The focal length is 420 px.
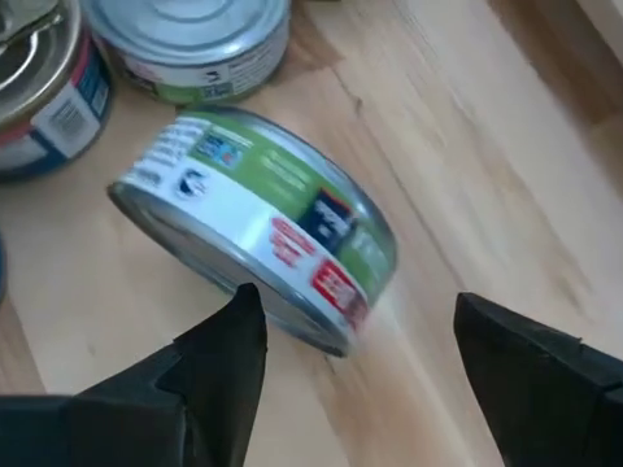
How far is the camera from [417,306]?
0.18m

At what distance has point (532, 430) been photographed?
0.07 m

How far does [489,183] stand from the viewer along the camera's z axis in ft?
0.64

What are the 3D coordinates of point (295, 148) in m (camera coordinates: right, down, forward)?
(-0.004, -0.020, 0.100)

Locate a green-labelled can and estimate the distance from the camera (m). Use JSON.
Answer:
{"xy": [256, 227], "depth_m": 0.092}

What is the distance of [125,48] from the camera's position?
0.533 feet

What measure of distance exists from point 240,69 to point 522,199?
140mm

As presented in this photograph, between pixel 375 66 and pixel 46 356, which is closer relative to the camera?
pixel 46 356

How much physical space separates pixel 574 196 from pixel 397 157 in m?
0.09

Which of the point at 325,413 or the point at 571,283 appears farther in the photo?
the point at 571,283

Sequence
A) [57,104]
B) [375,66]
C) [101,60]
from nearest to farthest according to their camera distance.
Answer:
[57,104]
[101,60]
[375,66]

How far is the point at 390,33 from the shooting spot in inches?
8.40

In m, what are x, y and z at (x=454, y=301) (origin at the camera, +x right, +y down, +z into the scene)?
(0.062, 0.029, 0.178)

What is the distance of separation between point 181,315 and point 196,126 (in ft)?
0.30

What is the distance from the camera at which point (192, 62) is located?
6.40 inches

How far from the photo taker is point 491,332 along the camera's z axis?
0.09 meters

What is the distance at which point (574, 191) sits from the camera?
198 mm

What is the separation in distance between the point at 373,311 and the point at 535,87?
0.477ft
